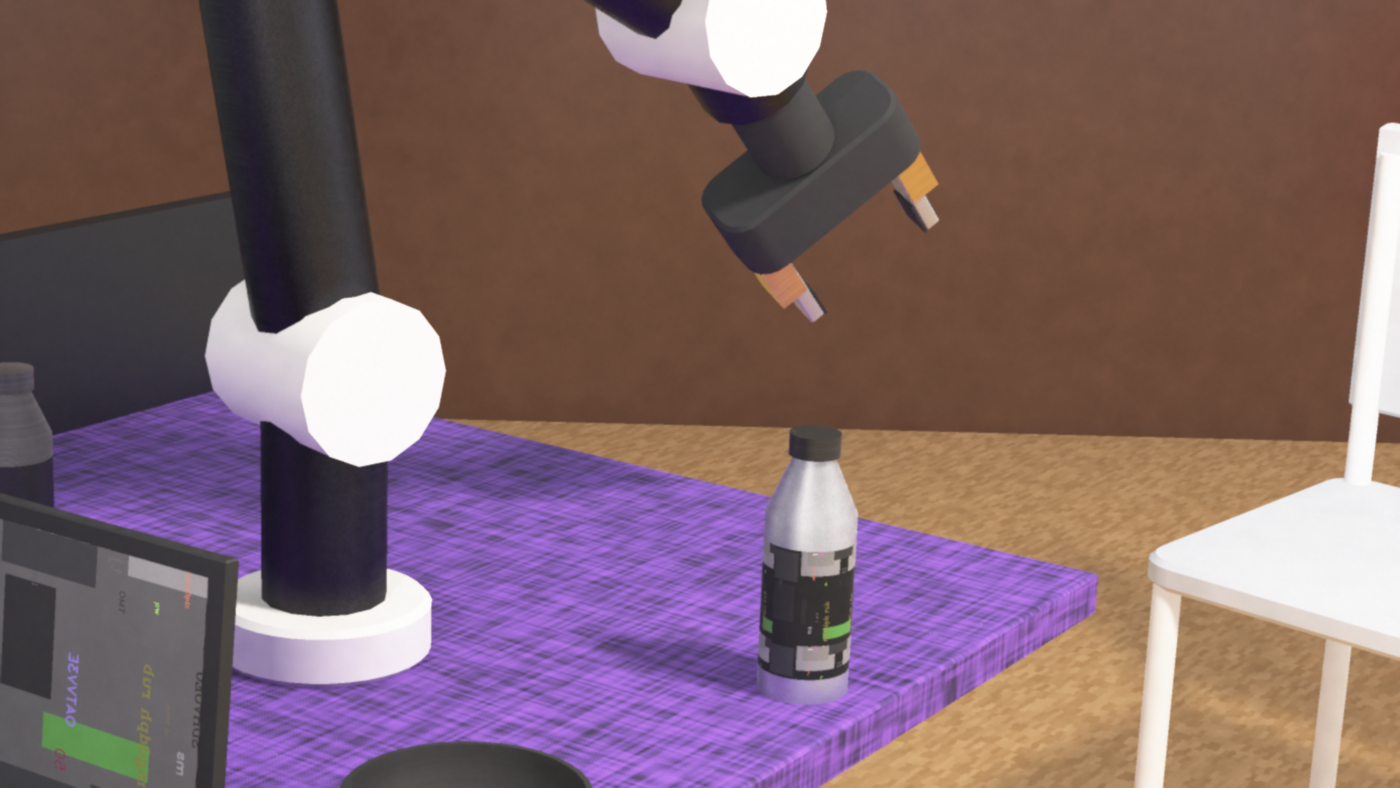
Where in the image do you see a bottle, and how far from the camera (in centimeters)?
(808, 575), 141.5 centimeters

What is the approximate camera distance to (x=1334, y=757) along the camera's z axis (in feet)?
9.133

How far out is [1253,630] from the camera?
3.574 m

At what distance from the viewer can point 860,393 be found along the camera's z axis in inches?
176.47

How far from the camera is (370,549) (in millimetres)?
1448

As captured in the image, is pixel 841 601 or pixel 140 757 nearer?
pixel 140 757

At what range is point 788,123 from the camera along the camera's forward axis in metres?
1.565

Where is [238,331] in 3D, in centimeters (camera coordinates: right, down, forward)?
(-26.4, -3.6, 142.3)

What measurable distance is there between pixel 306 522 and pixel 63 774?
349 millimetres

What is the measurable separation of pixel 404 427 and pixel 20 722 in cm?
36.6

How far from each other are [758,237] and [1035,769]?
160.8 cm

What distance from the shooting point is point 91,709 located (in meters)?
1.083

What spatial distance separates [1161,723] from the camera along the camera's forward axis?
2469mm

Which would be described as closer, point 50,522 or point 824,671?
point 50,522

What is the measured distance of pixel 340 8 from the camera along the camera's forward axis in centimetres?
425.6

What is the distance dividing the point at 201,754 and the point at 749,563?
666 mm

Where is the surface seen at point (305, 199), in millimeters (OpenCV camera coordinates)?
(-217, -107, 1368)

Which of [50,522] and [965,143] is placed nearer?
[50,522]
